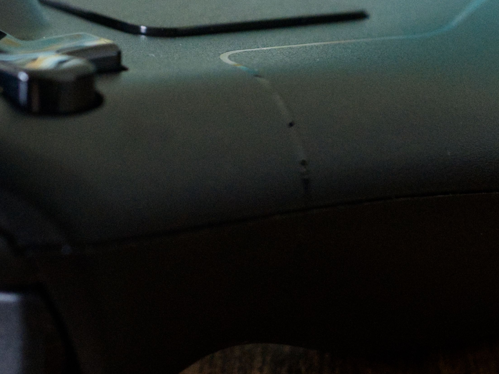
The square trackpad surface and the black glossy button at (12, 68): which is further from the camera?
square trackpad surface
